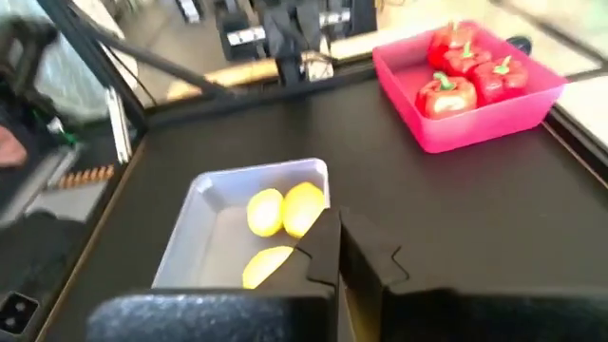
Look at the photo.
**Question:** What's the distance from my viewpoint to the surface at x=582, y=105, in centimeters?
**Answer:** 42.4

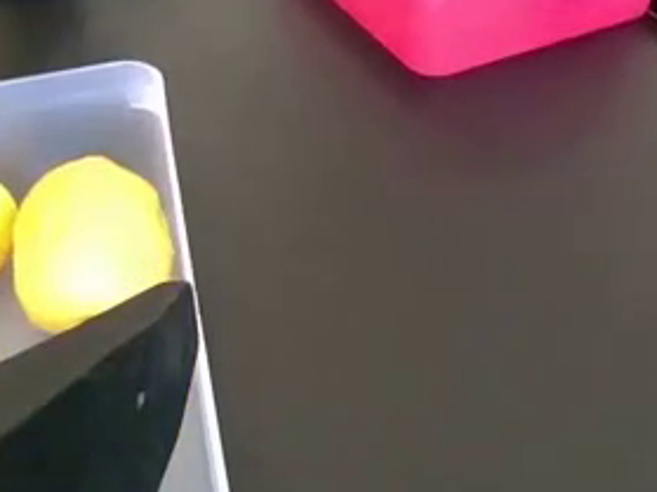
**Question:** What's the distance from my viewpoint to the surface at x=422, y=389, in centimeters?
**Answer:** 27.2

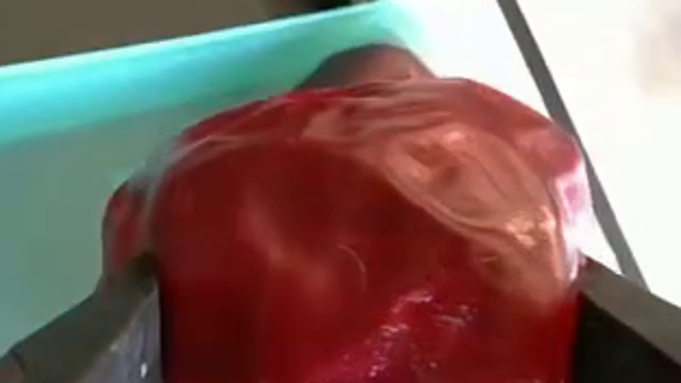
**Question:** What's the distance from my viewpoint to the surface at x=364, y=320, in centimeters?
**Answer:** 8.8

